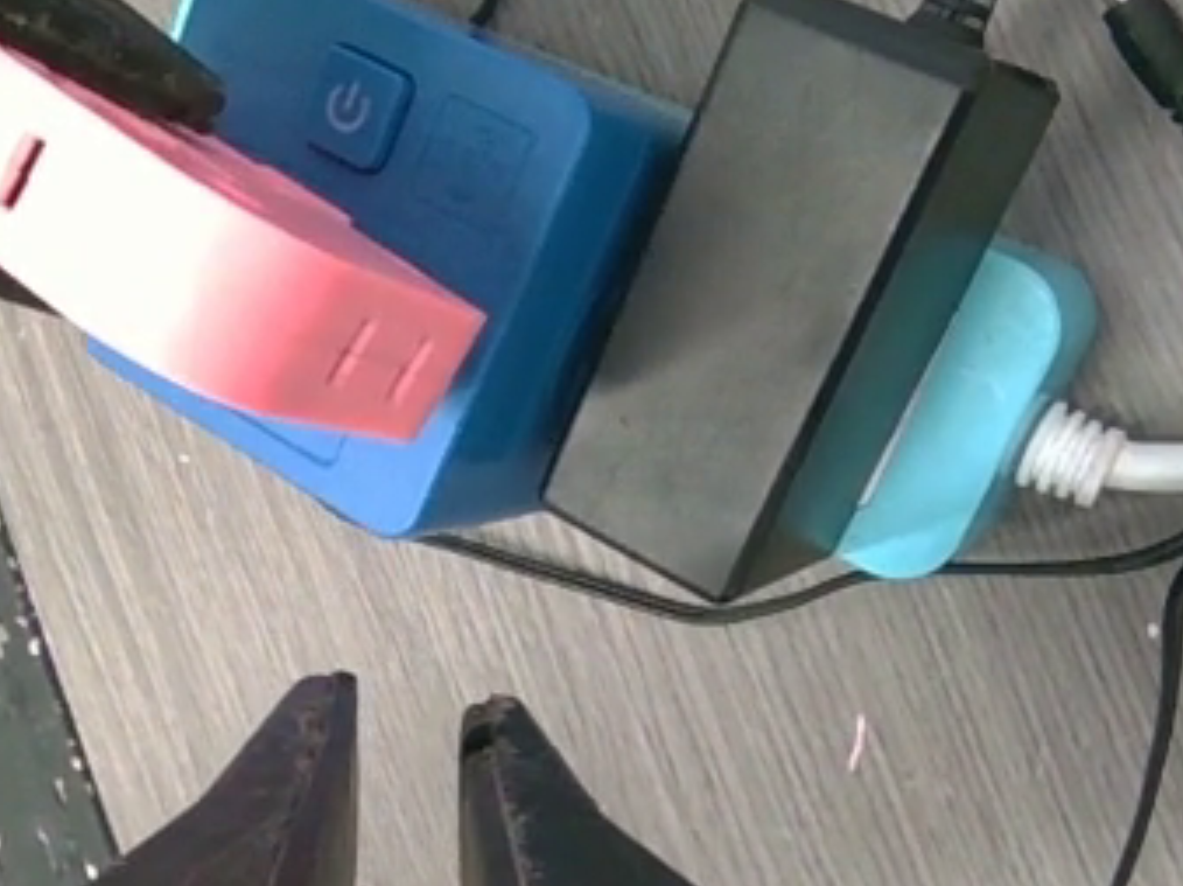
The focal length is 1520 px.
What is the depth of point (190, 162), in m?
0.140
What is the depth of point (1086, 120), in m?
0.224
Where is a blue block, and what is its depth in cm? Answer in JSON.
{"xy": [488, 155], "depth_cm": 17.6}
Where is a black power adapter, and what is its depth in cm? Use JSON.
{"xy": [869, 127], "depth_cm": 16.8}
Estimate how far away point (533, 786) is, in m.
0.113
